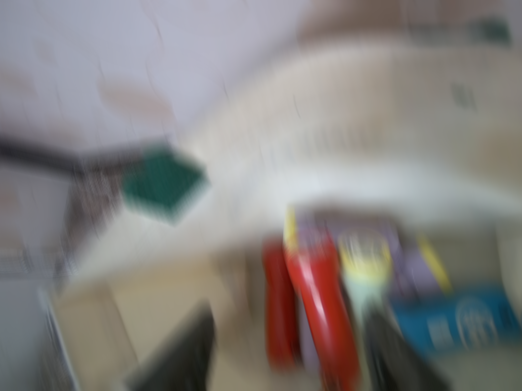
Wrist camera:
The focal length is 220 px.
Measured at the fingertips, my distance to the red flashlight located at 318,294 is 92 mm.
